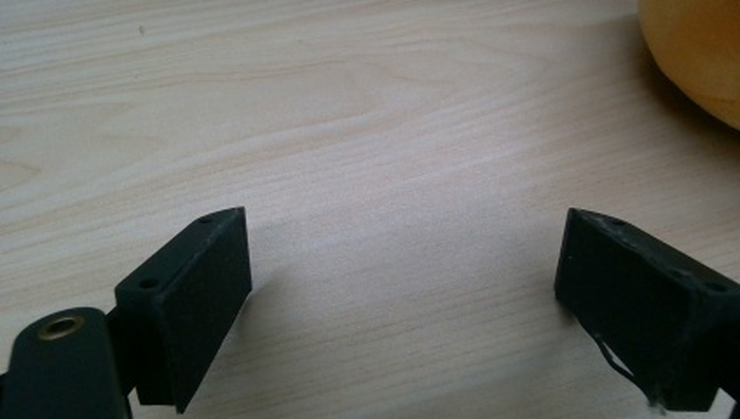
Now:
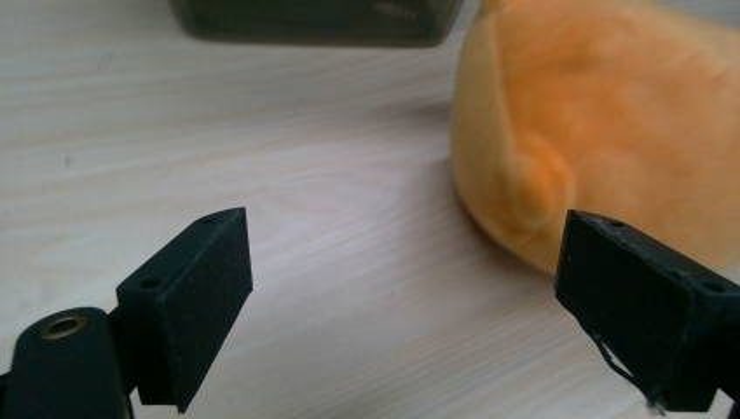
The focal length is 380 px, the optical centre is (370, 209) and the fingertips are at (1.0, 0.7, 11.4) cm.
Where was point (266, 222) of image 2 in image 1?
[360, 92]
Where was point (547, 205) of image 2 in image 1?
out of view
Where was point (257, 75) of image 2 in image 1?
out of view
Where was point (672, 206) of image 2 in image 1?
out of view
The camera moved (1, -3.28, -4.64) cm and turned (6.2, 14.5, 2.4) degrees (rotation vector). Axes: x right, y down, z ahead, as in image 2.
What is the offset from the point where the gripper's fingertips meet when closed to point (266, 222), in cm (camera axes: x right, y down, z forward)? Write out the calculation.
Same point in image 1: (360, 92)
Lens distortion: small
With the camera's turn undone = (360, 92) rotated by (-6.2, -14.5, -2.4) degrees = (258, 135)
Shift in y = 135 − 222 = -87 px
Pixels from centre = 135 − 209 = -74 px
Depth = (focal length × move down − pixels from centre × move ahead) ÷ shift = (380 × (-3.28) − (-74) × (-4.64)) ÷ (-87) = (-1246.4 − 343.36) ÷ (-87) = -1589.76 ÷ (-87) = 18.3 cm
Right of the camera = (x − centre x) × depth ÷ focal length = (266 − 370) × 18.3 ÷ 380 = -5.0 cm
Down from the camera = (y − centre y) × depth ÷ focal length = (222 − 209) × 18.3 ÷ 380 = 0.6 cm
From the fingertips = (right, down, depth) − fingertips = (-5.0, 0.6, 18.3) − (1.0, 0.7, 11.4) = (-6.0, -0.1, 6.9) cm
Between the fingers? no
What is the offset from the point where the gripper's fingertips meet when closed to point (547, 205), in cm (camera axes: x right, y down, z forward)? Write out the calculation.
Same point in image 1: out of view, so can't triangulate
Estimated depth ≈ 14.5 cm
Right of the camera = (x − centre x) × depth ÷ focal length = (547 − 370) × 14.5 ÷ 380 = 6.8 cm
Down from the camera = (y − centre y) × depth ÷ focal length = (205 − 209) × 14.5 ÷ 380 = -0.2 cm
From the fingertips = (right, down, depth) − fingertips = (6.8, -0.2, 14.5) − (1.0, 0.7, 11.4) = (5.8, -0.9, 3.1) cm
Between the fingers? no
